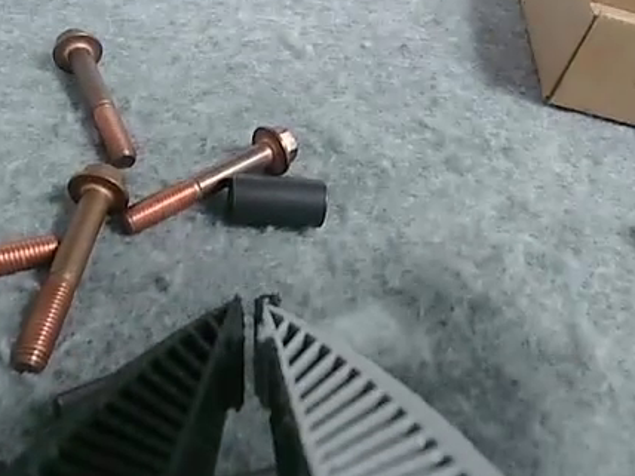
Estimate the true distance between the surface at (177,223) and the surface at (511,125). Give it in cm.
Measured point to point, the surface at (177,223) and the surface at (511,125) are 17.6 cm apart.
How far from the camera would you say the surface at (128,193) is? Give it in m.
In camera coordinates, the surface at (128,193) has a depth of 0.224 m.
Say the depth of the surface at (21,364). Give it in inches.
The depth of the surface at (21,364) is 7.0 in.
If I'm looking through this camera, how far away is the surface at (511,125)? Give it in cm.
The surface at (511,125) appears at a camera distance of 32.5 cm.
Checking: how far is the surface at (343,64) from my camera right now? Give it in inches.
Looking through the camera, the surface at (343,64) is about 13.1 in away.
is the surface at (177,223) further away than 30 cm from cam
No.
